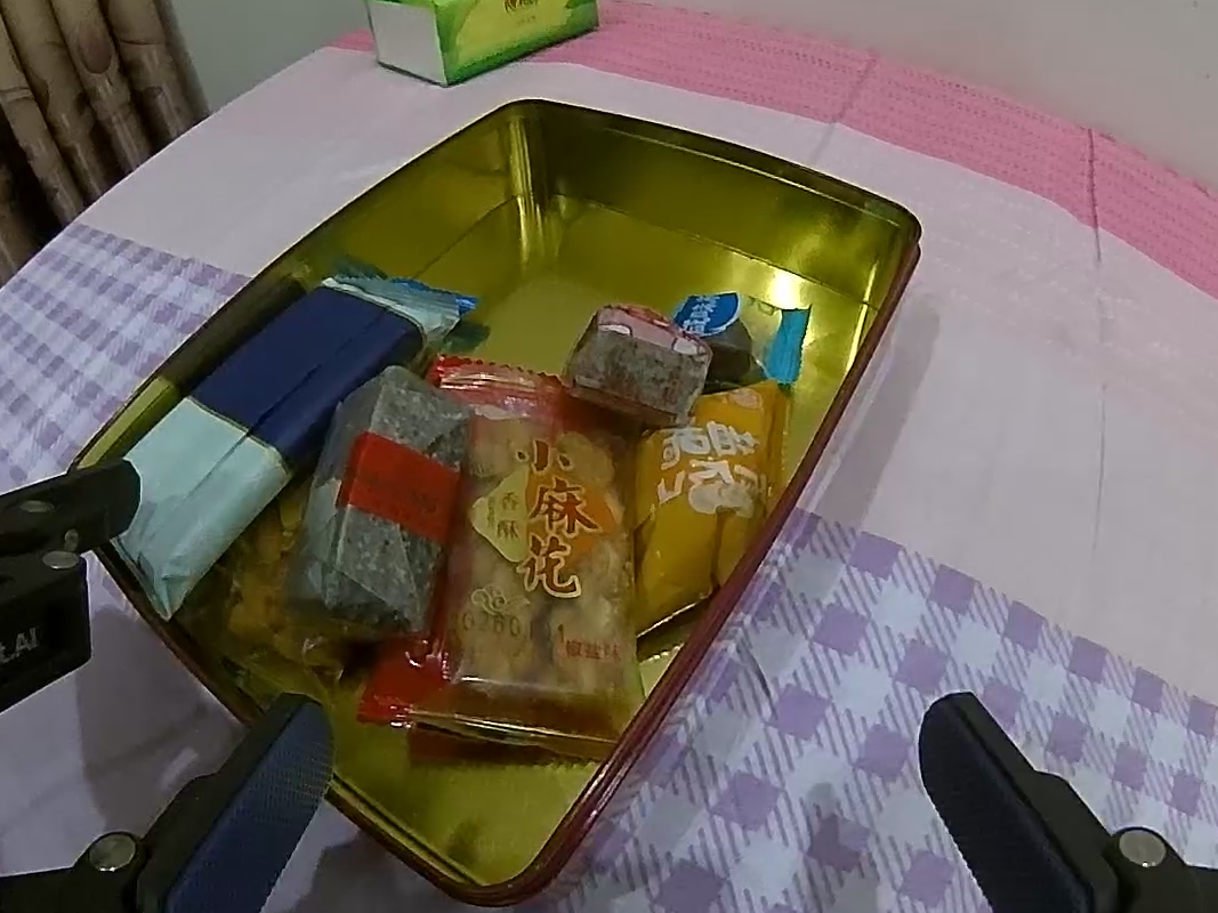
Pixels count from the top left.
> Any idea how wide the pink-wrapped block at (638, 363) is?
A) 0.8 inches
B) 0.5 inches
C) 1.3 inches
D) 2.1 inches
C
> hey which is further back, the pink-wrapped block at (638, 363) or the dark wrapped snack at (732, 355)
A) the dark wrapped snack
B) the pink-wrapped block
A
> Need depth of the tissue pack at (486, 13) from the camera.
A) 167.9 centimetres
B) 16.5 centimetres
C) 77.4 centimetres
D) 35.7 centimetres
D
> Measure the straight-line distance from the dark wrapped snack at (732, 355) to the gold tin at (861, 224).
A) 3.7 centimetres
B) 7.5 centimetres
B
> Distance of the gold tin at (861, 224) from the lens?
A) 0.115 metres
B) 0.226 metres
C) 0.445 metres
B
